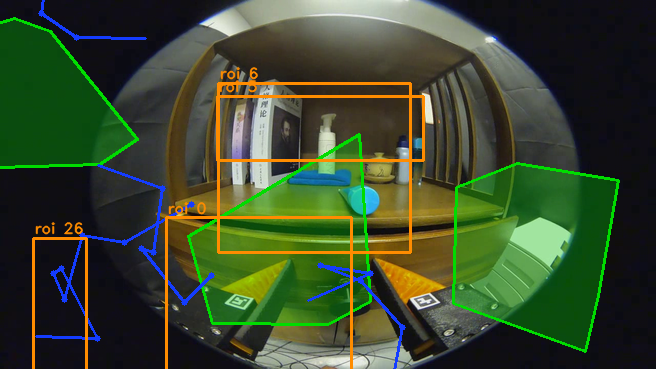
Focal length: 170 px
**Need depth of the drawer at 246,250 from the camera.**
The estimated depth of the drawer at 246,250 from the camera is 13.9 cm.

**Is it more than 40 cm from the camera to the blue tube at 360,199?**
No.

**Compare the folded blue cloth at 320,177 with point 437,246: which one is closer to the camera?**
Comparing the folded blue cloth at 320,177 with point 437,246, the nearer to the camera is point 437,246.

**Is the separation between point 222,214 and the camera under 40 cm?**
Yes.

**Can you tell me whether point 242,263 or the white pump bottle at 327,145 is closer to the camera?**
Of point 242,263 and the white pump bottle at 327,145, the one in front from the camera's view is point 242,263.

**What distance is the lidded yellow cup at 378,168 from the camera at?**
The picture puts the lidded yellow cup at 378,168 at a depth of 38.6 cm.

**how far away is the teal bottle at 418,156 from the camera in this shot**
The teal bottle at 418,156 appears at a camera distance of 40.3 cm.

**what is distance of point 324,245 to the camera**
The z-distance from the camera to point 324,245 is 13.7 cm.

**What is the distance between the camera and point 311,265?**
Relative to the camera, point 311,265 sits at a depth of 14.0 cm.

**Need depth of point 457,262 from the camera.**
In camera coordinates, point 457,262 has a depth of 14.4 cm.

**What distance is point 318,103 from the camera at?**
Point 318,103 is at a depth of 46.7 cm.

